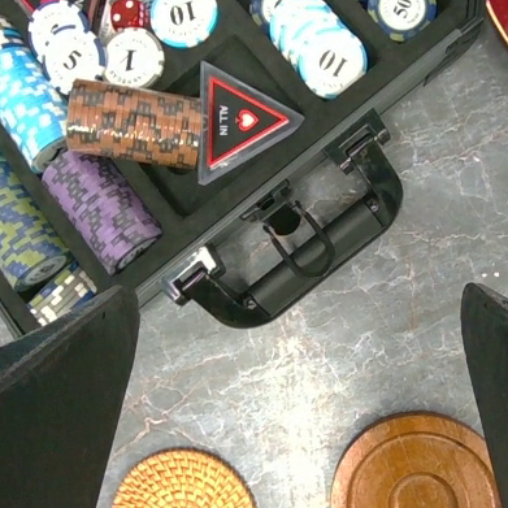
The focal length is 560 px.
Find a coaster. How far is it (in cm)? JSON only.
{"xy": [182, 496], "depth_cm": 35.2}
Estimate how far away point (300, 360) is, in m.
0.354
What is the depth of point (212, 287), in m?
0.331
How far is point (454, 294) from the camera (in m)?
0.346
